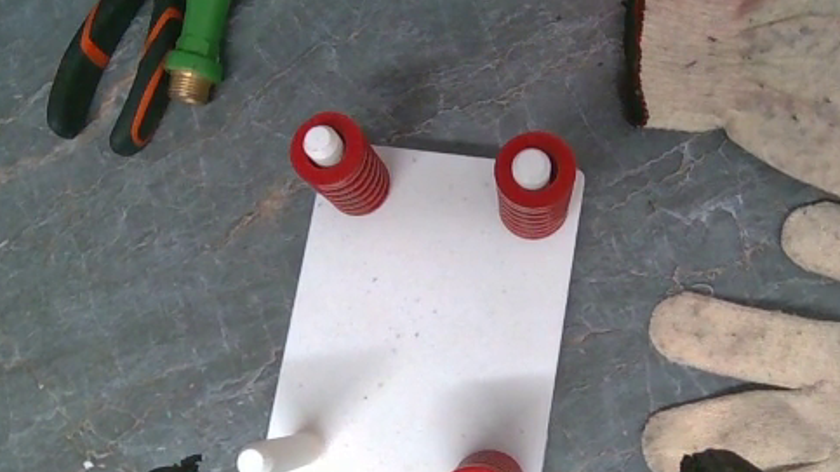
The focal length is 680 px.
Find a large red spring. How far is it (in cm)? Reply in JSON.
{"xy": [343, 169], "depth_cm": 26.0}
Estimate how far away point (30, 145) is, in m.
0.362
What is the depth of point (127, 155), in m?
0.344
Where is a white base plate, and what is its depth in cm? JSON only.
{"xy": [420, 364], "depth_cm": 29.4}
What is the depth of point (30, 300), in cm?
34.6
